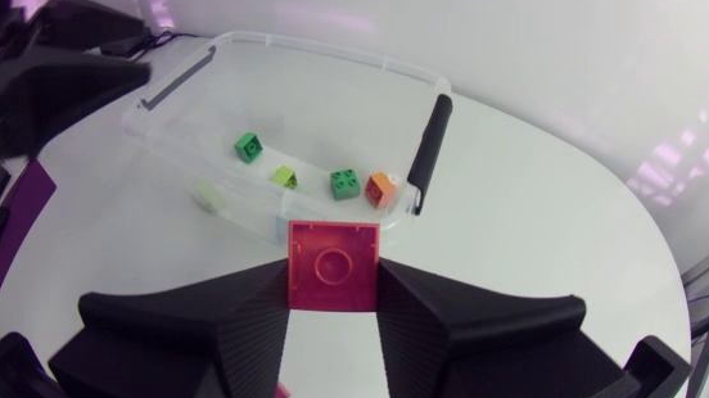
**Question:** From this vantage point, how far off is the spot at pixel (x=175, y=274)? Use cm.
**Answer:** 30.7 cm

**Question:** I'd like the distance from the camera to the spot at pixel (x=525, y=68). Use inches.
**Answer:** 17.2 in

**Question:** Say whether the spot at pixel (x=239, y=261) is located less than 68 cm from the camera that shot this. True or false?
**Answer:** True

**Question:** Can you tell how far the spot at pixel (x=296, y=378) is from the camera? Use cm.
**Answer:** 25.8 cm

